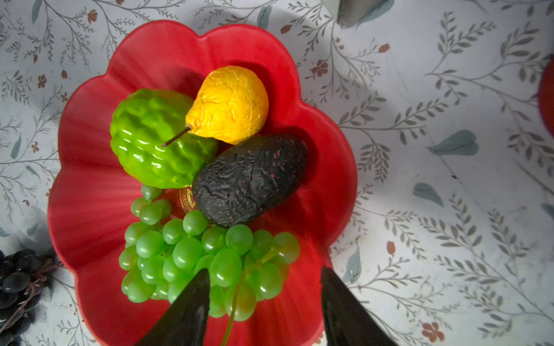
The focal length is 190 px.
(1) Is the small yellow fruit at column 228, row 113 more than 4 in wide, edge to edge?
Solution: no
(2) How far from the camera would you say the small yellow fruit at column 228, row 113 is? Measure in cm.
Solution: 12.4
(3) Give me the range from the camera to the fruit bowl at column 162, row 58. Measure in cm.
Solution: 16.3
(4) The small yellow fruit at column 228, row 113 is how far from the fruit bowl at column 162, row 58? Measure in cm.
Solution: 9.1
